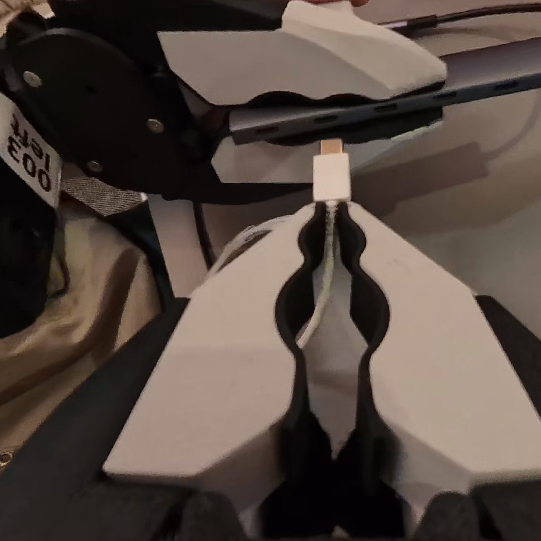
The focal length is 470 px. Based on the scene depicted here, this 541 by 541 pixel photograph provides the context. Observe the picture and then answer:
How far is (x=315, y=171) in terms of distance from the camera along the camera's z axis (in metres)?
0.153

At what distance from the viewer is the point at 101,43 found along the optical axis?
6.15 inches

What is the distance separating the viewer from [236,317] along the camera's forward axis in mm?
92

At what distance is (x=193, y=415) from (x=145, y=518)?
1.5 cm

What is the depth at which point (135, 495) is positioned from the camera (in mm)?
66

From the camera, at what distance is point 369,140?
0.164 meters

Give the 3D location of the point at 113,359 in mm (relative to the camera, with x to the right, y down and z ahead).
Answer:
(-26, 15, 87)

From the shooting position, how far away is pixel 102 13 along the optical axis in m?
0.151

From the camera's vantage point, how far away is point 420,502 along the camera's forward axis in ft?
0.231

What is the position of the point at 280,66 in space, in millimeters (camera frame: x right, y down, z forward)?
(5, -66, 149)

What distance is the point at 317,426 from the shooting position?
21.4cm

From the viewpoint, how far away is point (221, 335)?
0.291 ft

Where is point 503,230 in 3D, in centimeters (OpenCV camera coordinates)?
(11.1, -1.9, 20.6)
